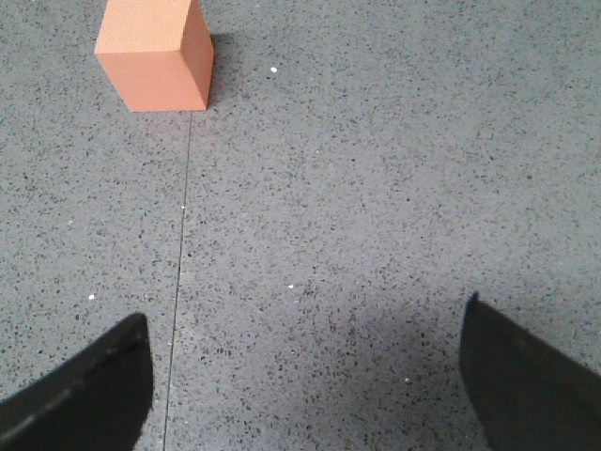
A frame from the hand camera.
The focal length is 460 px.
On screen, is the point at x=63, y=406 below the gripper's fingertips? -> Yes.
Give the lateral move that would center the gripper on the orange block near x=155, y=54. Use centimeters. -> 9.8cm to the left, more or less.
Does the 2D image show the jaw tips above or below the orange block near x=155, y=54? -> The jaw tips appear below the orange block near x=155, y=54 in the 2D image.
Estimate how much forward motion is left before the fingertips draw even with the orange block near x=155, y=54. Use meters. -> Approximately 0.224m.
